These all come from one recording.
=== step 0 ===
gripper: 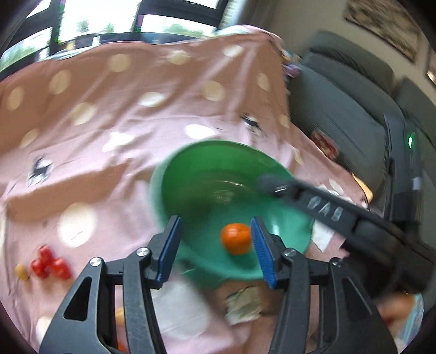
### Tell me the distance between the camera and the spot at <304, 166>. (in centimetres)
about 47.0 centimeters

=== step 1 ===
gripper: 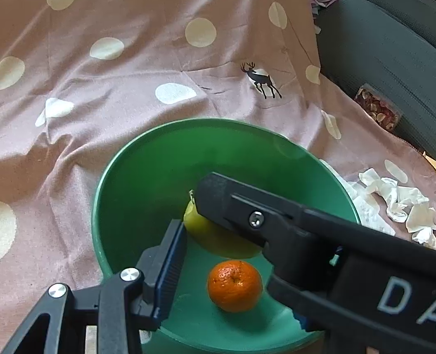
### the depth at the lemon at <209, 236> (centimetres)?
about 11.0 centimeters

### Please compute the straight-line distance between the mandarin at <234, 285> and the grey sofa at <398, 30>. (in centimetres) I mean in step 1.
about 80.0 centimeters

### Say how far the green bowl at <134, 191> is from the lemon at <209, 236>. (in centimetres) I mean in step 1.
about 12.0 centimeters

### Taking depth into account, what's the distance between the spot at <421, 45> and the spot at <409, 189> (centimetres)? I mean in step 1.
about 50.0 centimeters

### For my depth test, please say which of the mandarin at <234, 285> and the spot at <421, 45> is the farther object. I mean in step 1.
the spot at <421, 45>

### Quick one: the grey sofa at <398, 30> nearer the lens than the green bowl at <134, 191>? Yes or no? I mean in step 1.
no

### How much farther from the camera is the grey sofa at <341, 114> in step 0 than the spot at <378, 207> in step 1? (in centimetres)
18.8 centimeters

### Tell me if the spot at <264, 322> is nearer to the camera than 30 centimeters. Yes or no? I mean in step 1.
yes

